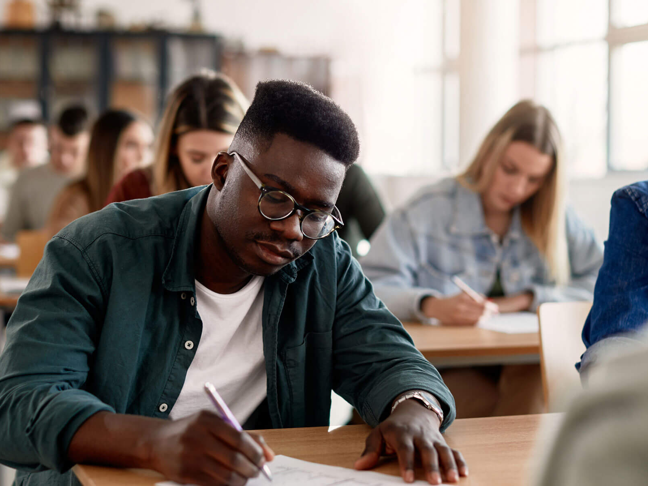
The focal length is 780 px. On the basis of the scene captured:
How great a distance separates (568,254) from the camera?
2669mm

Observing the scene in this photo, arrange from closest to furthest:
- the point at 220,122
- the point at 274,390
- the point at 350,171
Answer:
1. the point at 274,390
2. the point at 220,122
3. the point at 350,171

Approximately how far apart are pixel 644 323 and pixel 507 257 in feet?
3.93

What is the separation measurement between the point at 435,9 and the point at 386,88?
2.98 ft

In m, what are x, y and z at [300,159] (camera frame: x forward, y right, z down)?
(1.17, -0.03, -0.13)

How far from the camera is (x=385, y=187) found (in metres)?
7.82

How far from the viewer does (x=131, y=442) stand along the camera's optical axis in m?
0.94

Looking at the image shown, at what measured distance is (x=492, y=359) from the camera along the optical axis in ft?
6.50

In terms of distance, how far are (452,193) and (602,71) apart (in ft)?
10.9

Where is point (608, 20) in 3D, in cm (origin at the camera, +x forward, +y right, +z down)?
(529, 195, -152)

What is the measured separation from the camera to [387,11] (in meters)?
8.07

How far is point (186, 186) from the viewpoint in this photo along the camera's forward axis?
2.42 m

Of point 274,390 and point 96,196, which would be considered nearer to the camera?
point 274,390

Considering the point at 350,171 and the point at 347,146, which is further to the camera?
the point at 350,171

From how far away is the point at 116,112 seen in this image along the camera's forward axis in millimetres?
3446

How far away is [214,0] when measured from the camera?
8.27 metres

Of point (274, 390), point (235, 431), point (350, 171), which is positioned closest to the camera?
point (235, 431)

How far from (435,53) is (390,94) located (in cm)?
62

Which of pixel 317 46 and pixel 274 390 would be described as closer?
pixel 274 390

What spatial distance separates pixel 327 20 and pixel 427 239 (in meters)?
6.07

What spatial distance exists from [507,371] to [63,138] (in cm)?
322

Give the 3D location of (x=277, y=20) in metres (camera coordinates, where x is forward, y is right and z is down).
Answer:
(8.28, -0.50, -2.37)

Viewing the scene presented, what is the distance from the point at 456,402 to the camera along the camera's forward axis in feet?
7.37
